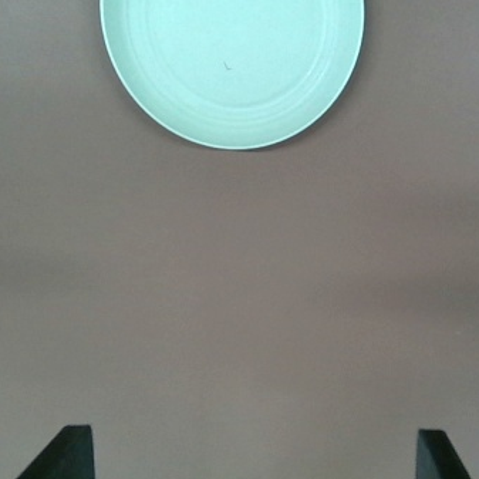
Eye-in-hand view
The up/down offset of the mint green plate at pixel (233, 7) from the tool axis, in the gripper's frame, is 9.0 in up.
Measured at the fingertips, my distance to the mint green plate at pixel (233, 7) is 16.7 in.
